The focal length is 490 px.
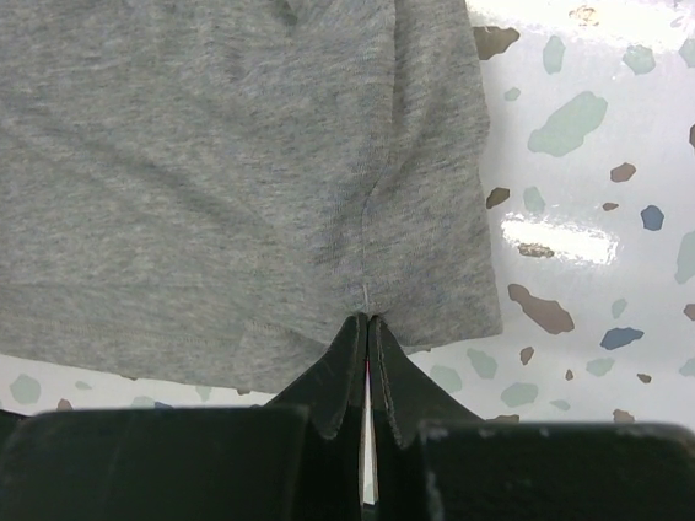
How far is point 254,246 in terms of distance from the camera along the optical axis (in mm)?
194

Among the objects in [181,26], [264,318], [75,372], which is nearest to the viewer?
[181,26]

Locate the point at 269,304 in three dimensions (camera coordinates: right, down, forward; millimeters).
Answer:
(-32, 18, 203)

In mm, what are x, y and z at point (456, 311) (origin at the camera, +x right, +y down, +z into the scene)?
(41, 19, 179)

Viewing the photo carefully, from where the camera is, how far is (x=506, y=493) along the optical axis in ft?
0.097

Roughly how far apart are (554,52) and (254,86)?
10.1 cm

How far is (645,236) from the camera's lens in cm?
17.1

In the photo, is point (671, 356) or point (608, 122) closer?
point (608, 122)

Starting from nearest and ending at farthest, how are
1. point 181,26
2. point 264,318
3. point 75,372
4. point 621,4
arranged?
point 621,4 → point 181,26 → point 264,318 → point 75,372

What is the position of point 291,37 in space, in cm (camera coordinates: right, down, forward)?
(-1.8, -7.4, 16.1)

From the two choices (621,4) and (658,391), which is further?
(658,391)

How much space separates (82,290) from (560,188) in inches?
8.20

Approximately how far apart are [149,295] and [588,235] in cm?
18.5

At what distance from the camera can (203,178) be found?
19.0cm

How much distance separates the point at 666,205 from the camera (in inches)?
6.53

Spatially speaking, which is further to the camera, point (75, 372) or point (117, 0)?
point (75, 372)

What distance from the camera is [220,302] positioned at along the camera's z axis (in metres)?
0.213

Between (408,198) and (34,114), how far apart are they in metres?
0.154

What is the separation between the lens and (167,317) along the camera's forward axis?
22.1cm

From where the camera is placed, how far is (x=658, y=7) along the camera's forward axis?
0.484ft

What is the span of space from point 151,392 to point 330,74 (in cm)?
17.5

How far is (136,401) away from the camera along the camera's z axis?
244 millimetres

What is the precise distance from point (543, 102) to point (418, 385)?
0.119 metres
